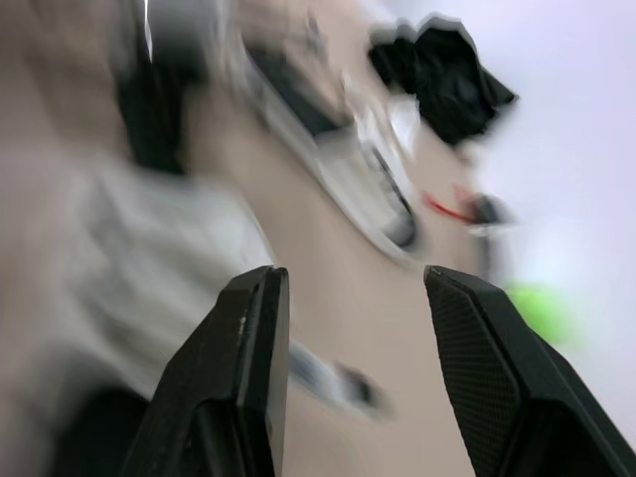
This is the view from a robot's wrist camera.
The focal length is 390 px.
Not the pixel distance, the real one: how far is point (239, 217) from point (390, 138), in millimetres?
approx. 300 millimetres
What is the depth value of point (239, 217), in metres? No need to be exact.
approx. 0.29 metres
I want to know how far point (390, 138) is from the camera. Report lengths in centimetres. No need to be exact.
approx. 52 centimetres
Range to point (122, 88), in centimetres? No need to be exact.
approx. 25 centimetres
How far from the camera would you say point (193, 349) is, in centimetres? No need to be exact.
approx. 7 centimetres
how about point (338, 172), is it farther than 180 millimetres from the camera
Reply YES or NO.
YES
